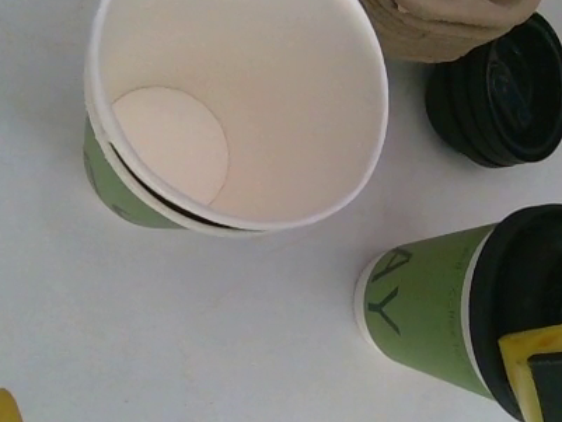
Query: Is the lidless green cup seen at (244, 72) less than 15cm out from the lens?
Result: no
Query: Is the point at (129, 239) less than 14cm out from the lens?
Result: no
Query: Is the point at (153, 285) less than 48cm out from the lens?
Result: yes
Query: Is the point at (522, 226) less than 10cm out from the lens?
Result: no
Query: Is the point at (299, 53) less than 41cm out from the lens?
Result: yes
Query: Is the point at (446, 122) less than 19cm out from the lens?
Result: no
